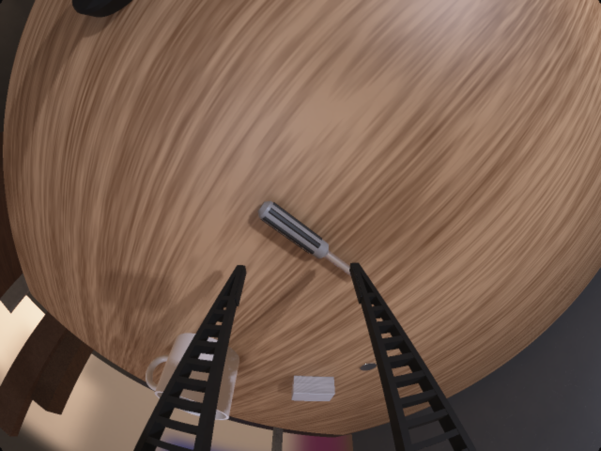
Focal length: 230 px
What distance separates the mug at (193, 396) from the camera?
The mug at (193, 396) sits about 6.9 inches away.
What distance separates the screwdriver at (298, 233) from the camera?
The screwdriver at (298, 233) sits about 6.0 inches away.
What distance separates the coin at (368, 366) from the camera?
The coin at (368, 366) sits about 10.6 inches away.
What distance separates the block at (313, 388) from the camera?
The block at (313, 388) sits about 10.6 inches away.
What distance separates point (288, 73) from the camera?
Point (288, 73) sits about 4.5 inches away.
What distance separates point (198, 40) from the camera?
Point (198, 40) sits about 4.0 inches away.
